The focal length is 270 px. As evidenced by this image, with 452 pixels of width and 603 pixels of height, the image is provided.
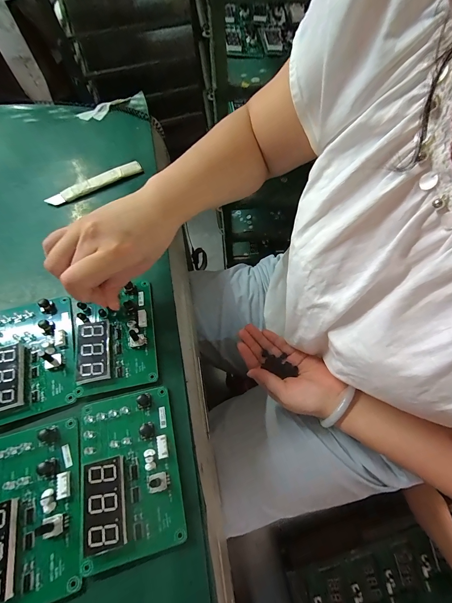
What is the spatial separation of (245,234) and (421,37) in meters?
0.647

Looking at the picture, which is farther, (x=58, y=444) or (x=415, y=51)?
(x=58, y=444)

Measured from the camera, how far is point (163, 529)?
204 millimetres

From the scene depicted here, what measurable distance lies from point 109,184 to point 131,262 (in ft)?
0.743

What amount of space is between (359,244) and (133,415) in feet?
0.825

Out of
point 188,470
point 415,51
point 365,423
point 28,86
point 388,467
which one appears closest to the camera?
point 415,51

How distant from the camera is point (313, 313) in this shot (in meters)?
0.279

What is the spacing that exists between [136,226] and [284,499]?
14.41 inches

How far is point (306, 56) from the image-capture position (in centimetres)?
23.1

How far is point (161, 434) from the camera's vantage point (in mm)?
239

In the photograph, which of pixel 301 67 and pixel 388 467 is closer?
pixel 301 67

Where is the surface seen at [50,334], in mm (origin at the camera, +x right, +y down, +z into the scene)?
(-175, 36, 288)

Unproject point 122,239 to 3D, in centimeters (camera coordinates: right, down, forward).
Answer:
(-8.4, -4.9, 23.5)

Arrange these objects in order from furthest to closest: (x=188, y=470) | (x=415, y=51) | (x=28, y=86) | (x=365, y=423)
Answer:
(x=28, y=86) > (x=365, y=423) > (x=188, y=470) > (x=415, y=51)

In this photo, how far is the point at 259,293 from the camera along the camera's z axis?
1.562 ft

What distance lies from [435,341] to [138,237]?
249mm

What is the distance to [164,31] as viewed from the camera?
50.48 inches

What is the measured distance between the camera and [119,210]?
257 mm

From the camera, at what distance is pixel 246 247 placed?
3.018 feet

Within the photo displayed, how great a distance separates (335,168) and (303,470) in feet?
1.143

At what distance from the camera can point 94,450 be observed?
23.2 cm

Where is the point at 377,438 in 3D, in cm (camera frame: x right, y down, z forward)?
(17.2, 15.5, 28.7)

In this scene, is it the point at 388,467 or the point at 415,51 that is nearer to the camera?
the point at 415,51
